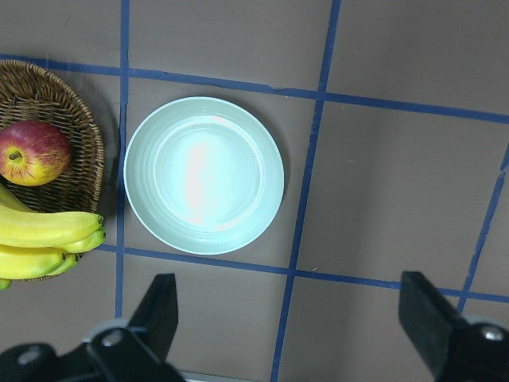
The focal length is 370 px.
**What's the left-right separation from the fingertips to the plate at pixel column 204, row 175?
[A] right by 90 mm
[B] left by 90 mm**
B

